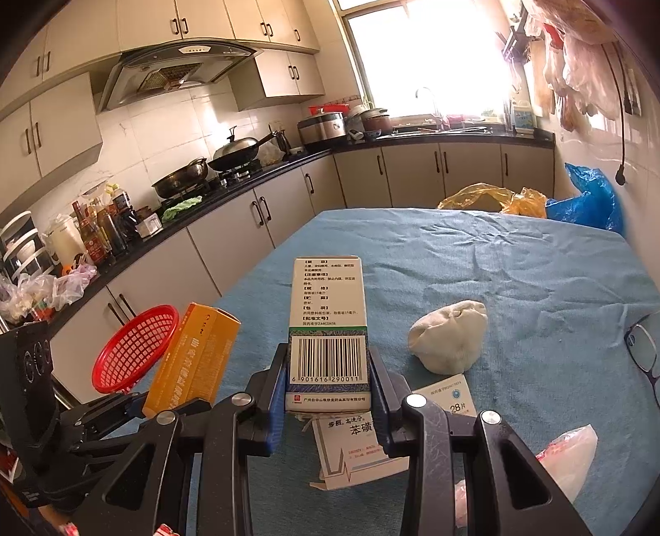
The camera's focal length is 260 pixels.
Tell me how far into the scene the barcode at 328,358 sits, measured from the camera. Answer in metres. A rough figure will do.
0.10 m
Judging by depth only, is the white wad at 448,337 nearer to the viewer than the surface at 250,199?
yes
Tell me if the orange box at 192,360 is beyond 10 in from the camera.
no
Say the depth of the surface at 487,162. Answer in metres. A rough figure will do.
1.14 m
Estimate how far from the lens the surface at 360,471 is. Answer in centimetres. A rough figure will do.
12 cm
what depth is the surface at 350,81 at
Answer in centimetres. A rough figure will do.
172 cm
